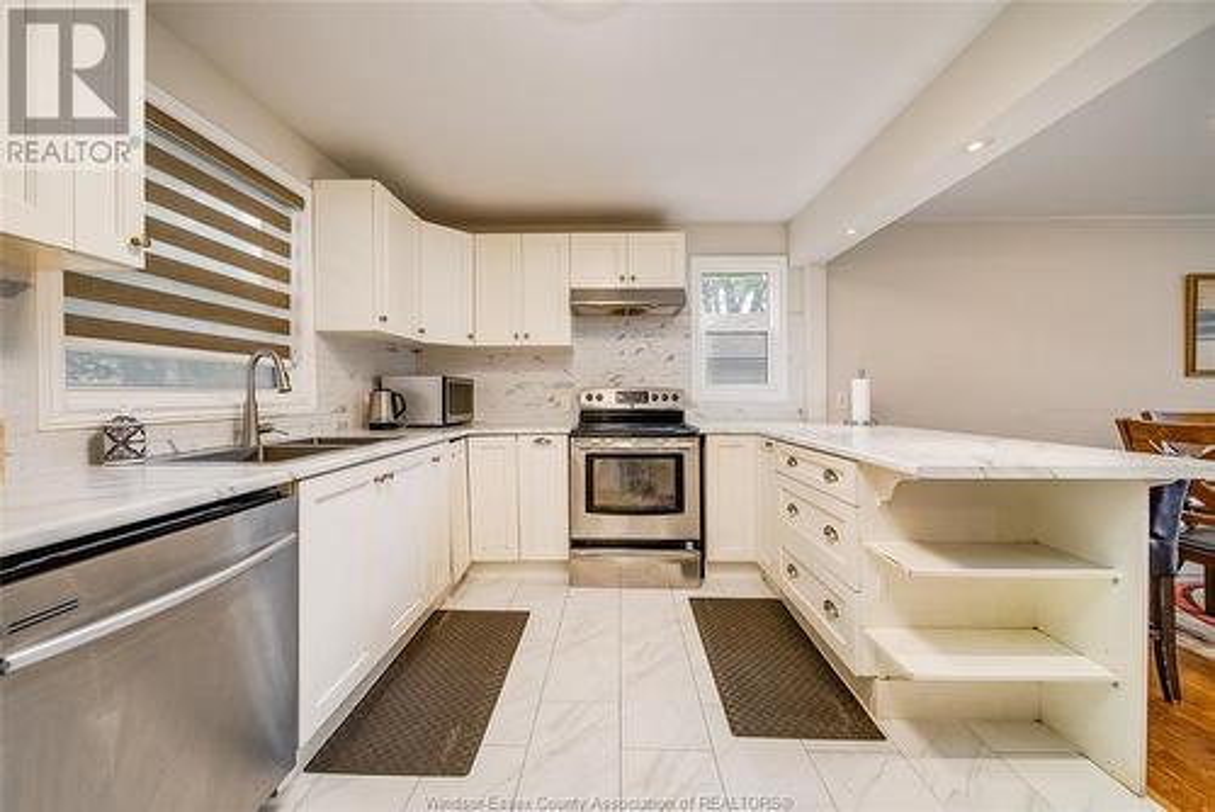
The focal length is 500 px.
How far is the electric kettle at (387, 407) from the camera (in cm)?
288.3
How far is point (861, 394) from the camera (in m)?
3.146
